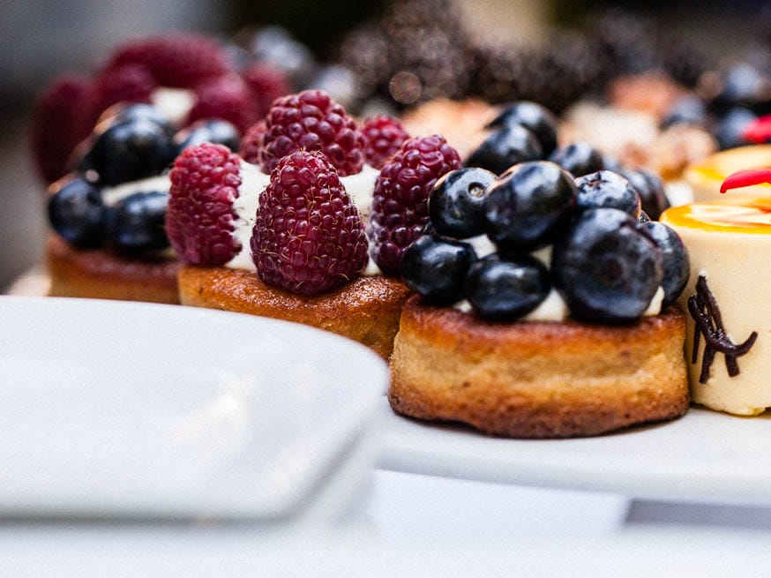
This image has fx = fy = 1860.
(1) Tell me the distance between the dark blueberry at pixel (607, 266) and the cake crust at pixel (537, 373).
Solution: About 19 mm, straight-line.
(2) depth of the dark chocolate garnish at pixel (713, 333)
Solution: The dark chocolate garnish at pixel (713, 333) sits about 297 mm away.
(3) Tell me the distance from the viewpoint to the raspberry at pixel (307, 228).
Solution: It's about 292 mm away.
(4) If you stretched a string from the spot at pixel (423, 369) straight to the dark chocolate garnish at pixel (713, 333), how long would it be?
Solution: They're about 47 mm apart.
(5) How far does the dark blueberry at pixel (607, 266) lie from the point of view of this shot?
Solution: 275 mm, roughly.
(6) Estimate the camera's range to the cake crust at pixel (537, 373).
Solution: The camera is 281 mm from the cake crust at pixel (537, 373).
(7) Please determine whether the spot at pixel (116, 142) is closer to the camera than the spot at pixel (455, 213). (yes/no)
Solution: No
